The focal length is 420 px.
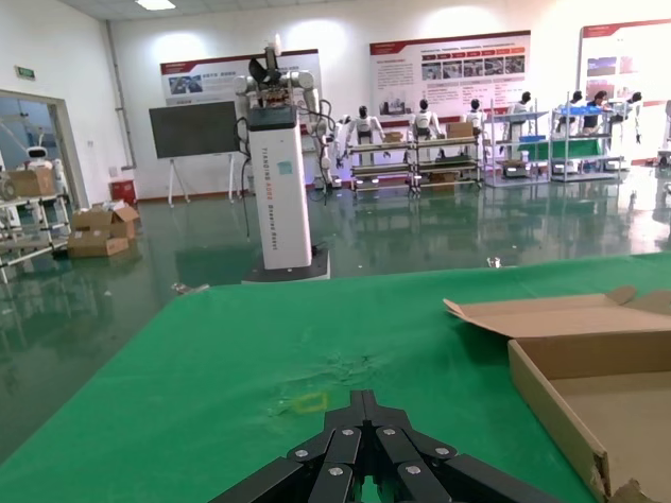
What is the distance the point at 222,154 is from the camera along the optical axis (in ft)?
21.849

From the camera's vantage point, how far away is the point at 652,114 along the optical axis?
625.9 centimetres

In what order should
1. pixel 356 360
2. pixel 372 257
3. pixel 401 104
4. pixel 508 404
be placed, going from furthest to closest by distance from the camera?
pixel 401 104
pixel 372 257
pixel 356 360
pixel 508 404

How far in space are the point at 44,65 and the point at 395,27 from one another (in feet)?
16.279

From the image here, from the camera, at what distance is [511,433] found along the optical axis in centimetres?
43.0

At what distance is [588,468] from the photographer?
12.93 inches

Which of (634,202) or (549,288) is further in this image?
(634,202)

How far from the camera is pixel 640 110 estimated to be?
6240 millimetres

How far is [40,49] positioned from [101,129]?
51.20 inches

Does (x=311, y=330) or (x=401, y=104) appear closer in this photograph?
(x=311, y=330)

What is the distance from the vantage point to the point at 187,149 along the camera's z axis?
21.530 ft

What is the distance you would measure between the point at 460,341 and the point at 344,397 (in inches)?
8.28

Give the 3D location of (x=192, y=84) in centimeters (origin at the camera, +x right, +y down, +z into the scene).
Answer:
(-226.3, -265.1, 653.2)

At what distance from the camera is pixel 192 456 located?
1.427 feet

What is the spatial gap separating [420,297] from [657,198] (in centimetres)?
513.6

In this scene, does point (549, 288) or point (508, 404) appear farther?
point (549, 288)

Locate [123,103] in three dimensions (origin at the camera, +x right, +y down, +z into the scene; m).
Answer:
(-3.467, -2.425, 6.722)

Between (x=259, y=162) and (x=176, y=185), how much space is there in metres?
4.697

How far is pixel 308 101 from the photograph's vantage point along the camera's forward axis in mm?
2619

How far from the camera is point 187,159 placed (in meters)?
6.751

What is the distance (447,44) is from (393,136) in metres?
1.752

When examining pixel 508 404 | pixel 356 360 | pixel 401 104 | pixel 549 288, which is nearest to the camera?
pixel 508 404

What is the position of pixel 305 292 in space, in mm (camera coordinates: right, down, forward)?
(-61, 82, 841)
